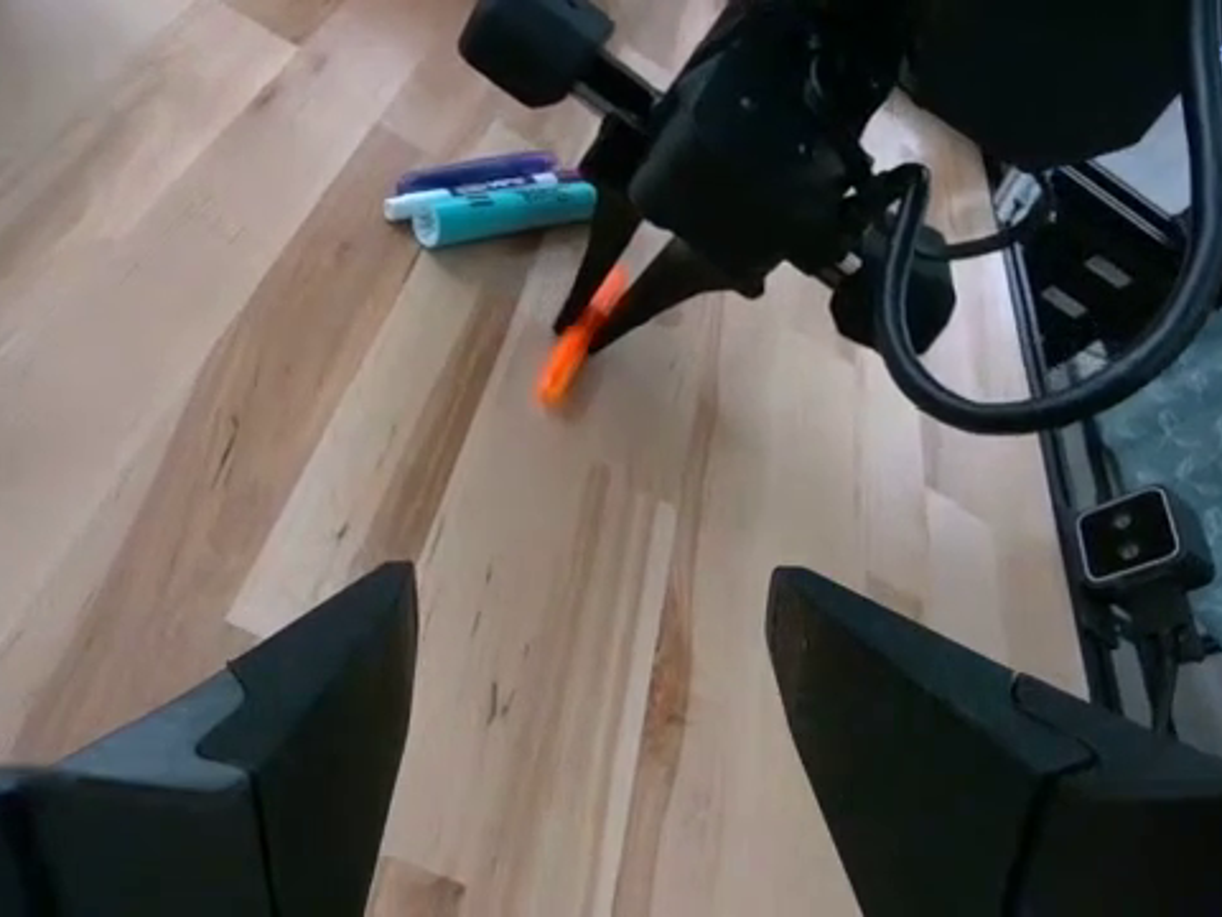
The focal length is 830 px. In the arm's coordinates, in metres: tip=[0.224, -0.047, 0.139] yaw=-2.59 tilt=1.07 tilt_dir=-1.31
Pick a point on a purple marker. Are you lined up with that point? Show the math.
Purple marker: pixel (454, 177)
Going straight down, the gripper lands at: (313, 840)
Offset right in the picture ≈ 0.011 m
Offset up in the picture ≈ 0.258 m
Picture right, in the arm's axes = (cos(yaw), sin(yaw)) = (cos(-2.59), sin(-2.59)) = (-0.852, -0.524)
Picture up, in the arm's axes = (-sin(yaw), cos(yaw)) = (0.524, -0.852)
Move = offset right * picture right + offset up * picture up = 0.011 * (-0.852, -0.524) + 0.258 * (0.524, -0.852) = (0.126, -0.226) m
New position = tip + move = (0.224, -0.047) + (0.126, -0.226) = (0.350, -0.273) m
Length of the move = sqrt(0.126^2 + (-0.226)^2) = 0.259 m
Lined up (within 0.02 m)? 0.259 >= 0.02, so no
